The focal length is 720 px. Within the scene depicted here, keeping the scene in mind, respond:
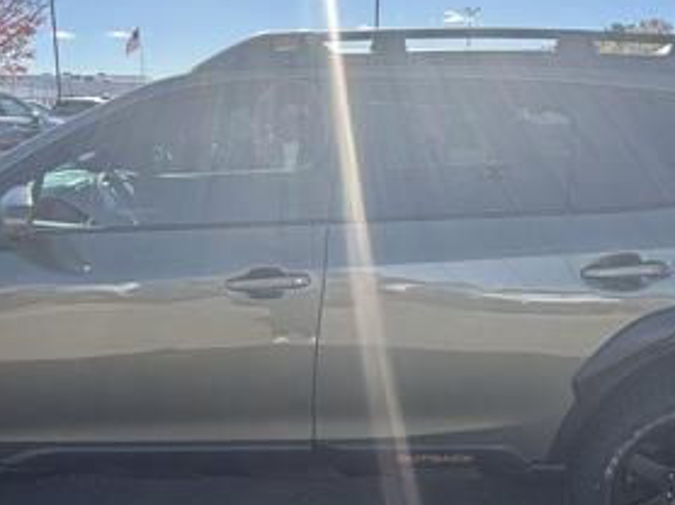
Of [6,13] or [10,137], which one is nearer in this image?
[10,137]

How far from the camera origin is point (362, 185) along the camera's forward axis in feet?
7.84

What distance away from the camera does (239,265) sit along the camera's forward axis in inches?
88.5

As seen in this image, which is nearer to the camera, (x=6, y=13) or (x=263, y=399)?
(x=263, y=399)

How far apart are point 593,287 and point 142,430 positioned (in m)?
1.55

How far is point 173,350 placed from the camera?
7.49ft

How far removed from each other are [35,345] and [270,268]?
812 millimetres

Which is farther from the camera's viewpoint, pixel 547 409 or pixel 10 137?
pixel 10 137

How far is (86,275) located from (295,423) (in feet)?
2.77

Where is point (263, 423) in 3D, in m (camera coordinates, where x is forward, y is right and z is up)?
(2.40, -0.26, -0.58)

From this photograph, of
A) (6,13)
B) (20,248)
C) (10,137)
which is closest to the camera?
(20,248)

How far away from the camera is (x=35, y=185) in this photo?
7.73 ft

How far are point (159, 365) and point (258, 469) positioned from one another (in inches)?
20.2

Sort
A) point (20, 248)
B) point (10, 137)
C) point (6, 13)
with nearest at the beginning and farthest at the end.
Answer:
point (20, 248), point (10, 137), point (6, 13)

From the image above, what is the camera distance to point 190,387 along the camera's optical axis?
233 cm

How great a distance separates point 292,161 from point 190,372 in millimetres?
815

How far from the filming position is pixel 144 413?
7.74ft

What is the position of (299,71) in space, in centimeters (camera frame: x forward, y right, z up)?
(247, -14, 62)

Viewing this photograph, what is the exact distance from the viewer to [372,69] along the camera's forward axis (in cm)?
252

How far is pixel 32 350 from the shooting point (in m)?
2.27

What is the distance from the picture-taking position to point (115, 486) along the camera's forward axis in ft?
9.92

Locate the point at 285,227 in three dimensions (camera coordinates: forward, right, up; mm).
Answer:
(2313, -177, 81)

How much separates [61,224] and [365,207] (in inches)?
40.0
